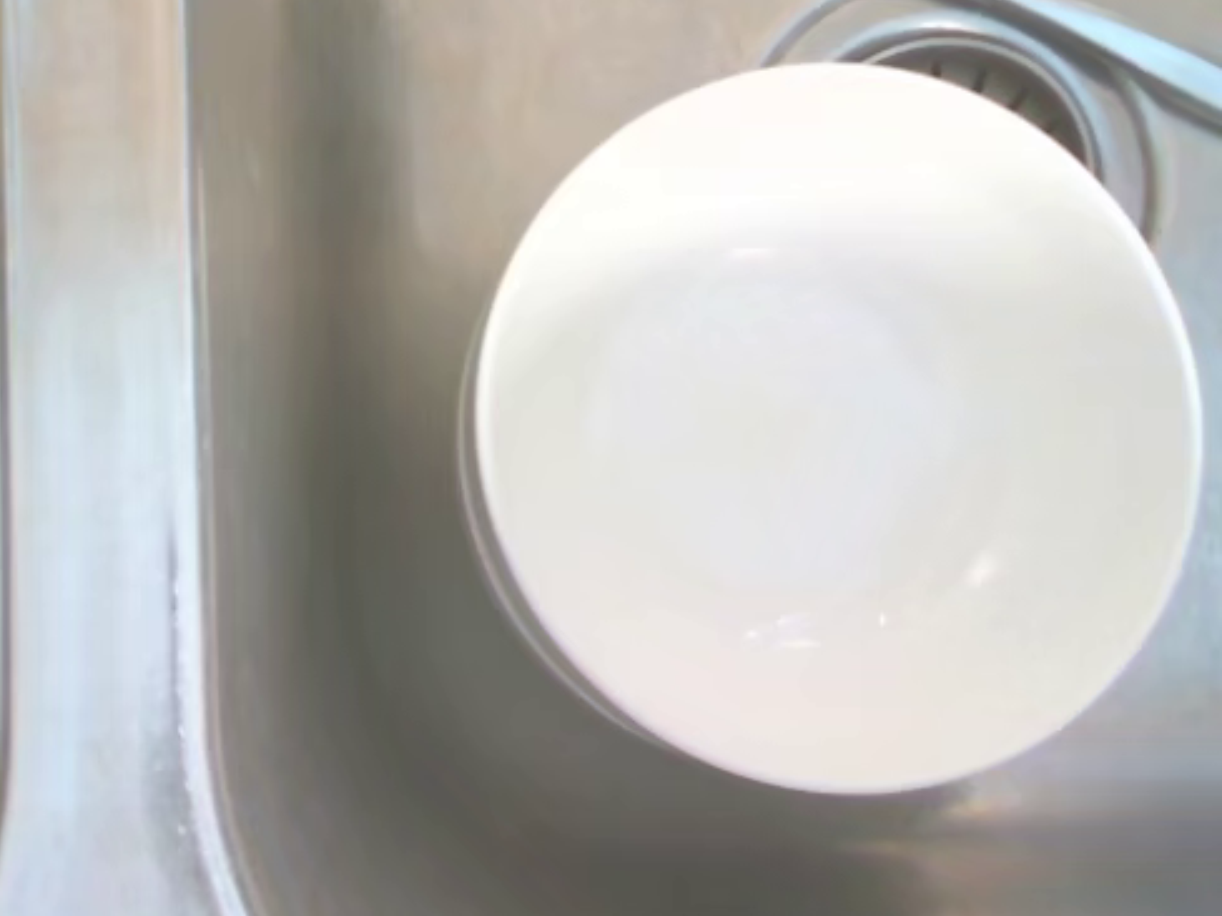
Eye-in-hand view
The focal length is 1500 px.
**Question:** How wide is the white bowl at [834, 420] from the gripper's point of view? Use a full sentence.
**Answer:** The width across the white bowl at [834, 420] works out to 6.1 inches.

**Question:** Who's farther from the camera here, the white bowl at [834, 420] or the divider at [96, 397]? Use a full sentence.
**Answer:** Of the pair the white bowl at [834, 420] and the divider at [96, 397], the one farther out is the white bowl.

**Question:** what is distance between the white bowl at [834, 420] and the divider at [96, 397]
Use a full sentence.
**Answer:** The divider at [96, 397] lies at a distance from the white bowl at [834, 420] of about 7.1 inches.

